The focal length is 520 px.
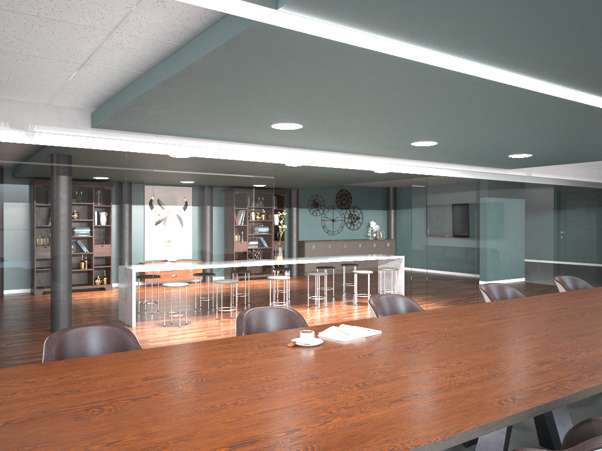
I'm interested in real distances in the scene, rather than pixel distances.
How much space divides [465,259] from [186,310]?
4027 mm

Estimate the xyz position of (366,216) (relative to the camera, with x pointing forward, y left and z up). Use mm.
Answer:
(13866, -1743, 242)

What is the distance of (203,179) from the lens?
16.2ft

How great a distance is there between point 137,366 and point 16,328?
8.58 feet

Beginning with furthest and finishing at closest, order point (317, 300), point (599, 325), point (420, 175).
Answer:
point (317, 300), point (420, 175), point (599, 325)

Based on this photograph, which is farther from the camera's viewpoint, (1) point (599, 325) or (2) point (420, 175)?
(2) point (420, 175)

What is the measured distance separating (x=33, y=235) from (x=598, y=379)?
3939mm

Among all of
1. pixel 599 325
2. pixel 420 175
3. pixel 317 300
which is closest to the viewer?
pixel 599 325

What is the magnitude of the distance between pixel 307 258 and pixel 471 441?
17.4 ft

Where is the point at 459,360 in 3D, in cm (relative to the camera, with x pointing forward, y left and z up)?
(211, -64, -55)

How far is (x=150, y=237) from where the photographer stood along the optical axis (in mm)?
4661

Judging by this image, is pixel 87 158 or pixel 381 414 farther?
pixel 87 158

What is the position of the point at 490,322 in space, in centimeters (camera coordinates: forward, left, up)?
(292, -106, -54)

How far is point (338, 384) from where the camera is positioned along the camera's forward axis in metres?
1.79

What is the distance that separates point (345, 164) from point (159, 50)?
11.0 ft

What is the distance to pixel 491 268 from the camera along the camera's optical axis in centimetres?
745

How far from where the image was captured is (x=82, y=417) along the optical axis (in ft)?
4.88

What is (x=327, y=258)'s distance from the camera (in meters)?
8.12

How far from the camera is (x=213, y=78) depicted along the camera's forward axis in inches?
110

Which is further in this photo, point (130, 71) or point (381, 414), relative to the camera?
point (130, 71)

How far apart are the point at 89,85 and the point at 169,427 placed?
2817 mm

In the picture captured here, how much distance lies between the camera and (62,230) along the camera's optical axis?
4.25 m

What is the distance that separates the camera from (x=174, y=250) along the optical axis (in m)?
4.79
